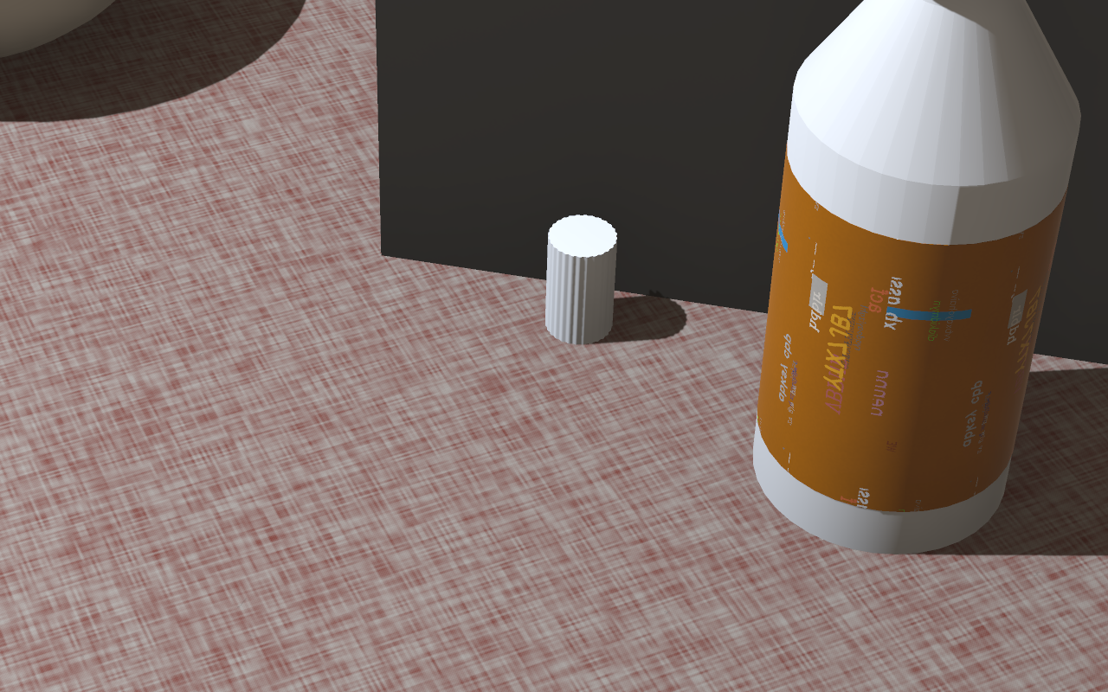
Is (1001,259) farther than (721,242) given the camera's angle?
No

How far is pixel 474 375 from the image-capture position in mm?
659

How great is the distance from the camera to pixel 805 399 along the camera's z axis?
59.2 centimetres

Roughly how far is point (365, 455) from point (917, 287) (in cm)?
16.0

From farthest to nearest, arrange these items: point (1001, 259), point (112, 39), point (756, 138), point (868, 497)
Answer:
point (112, 39)
point (756, 138)
point (868, 497)
point (1001, 259)

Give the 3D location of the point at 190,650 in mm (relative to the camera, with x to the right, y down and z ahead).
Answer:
(-87, 73, 580)

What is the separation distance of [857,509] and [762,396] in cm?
3.9

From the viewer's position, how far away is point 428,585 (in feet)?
1.963

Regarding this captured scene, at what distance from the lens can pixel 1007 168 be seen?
1.763 ft

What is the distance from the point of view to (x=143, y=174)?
0.724 m

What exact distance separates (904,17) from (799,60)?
0.093 m

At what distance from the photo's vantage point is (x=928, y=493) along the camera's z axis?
0.598 m

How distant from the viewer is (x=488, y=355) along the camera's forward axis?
66.5 cm

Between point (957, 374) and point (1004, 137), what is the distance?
0.065 meters

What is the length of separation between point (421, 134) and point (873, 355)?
6.28 inches

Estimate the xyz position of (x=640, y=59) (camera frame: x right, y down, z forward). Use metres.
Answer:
(0.023, -0.076, 0.636)

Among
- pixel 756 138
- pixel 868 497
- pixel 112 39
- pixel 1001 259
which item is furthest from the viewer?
pixel 112 39

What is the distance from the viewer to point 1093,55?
1.995 ft

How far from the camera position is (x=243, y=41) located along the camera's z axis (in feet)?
2.557

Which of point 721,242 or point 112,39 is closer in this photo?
point 721,242

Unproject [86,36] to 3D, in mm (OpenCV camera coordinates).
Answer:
(-151, -100, 779)

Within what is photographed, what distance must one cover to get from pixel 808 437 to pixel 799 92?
0.090 meters
